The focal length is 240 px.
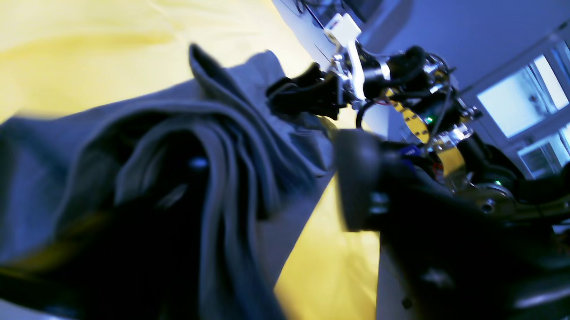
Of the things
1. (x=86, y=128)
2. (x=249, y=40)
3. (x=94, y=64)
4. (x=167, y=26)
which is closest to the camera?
(x=86, y=128)

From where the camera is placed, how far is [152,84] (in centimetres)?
22.1

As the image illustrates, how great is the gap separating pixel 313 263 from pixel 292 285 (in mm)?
39

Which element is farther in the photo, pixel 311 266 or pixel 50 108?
pixel 311 266

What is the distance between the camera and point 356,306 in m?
0.255

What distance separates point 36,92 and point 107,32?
0.318ft

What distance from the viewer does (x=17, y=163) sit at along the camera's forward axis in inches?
5.04

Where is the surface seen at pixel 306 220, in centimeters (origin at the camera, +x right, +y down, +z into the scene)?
(1.9, 6.6, 27.5)

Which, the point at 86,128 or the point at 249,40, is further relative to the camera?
the point at 249,40

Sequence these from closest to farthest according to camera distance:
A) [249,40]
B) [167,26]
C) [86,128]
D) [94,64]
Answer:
1. [86,128]
2. [94,64]
3. [167,26]
4. [249,40]

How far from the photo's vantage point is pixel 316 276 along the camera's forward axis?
24.0cm

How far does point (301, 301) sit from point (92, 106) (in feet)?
0.745

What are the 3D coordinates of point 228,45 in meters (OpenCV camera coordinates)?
(-0.088, -0.170, 0.349)

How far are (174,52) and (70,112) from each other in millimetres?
135

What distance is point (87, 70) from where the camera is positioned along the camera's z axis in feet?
0.605

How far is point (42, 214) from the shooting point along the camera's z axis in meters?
0.122

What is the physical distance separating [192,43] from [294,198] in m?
0.219

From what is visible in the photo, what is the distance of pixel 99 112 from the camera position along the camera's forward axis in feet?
0.478

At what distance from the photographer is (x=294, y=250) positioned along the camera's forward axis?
0.239 meters

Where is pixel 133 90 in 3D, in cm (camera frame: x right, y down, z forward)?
(-13.2, -6.1, 20.4)

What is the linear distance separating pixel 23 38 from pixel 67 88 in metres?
0.046

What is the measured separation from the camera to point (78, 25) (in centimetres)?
19.8

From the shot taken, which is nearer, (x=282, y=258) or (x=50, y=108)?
(x=50, y=108)
